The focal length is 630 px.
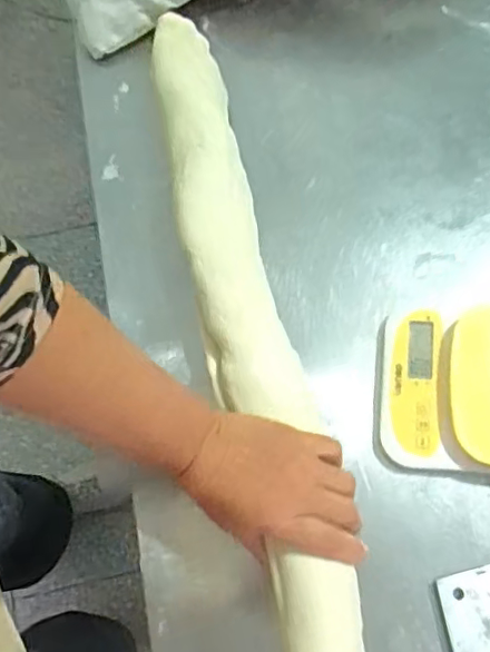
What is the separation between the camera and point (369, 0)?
2.287 feet

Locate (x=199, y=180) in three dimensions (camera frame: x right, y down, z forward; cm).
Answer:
(-3.5, -12.1, 56.1)

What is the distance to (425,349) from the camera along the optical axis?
52.5cm

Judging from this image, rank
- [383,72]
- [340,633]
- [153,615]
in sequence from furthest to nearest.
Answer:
[383,72]
[153,615]
[340,633]

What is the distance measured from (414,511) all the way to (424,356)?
132 mm

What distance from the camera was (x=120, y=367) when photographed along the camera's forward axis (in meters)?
0.40

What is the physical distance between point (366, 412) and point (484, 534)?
0.14m

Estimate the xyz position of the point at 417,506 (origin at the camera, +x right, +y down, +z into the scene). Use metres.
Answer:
(0.143, 0.151, 0.492)

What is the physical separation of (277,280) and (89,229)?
39.05 inches

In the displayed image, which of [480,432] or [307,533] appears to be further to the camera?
[480,432]

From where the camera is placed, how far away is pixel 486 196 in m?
0.60

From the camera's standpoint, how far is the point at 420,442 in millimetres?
499

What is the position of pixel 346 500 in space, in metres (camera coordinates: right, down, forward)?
(0.078, 0.133, 0.456)

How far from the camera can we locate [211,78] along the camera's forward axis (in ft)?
2.01

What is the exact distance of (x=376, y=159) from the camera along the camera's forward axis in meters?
0.61

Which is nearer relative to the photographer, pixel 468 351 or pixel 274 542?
pixel 274 542

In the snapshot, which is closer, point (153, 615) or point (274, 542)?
point (274, 542)

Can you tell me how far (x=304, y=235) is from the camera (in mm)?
589

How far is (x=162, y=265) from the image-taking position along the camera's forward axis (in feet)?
2.05

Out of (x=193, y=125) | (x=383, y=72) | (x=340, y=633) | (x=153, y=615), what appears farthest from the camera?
(x=383, y=72)

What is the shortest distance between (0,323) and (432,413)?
1.092 ft

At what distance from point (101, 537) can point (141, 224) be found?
0.82 meters

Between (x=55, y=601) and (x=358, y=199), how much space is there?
104.6 centimetres
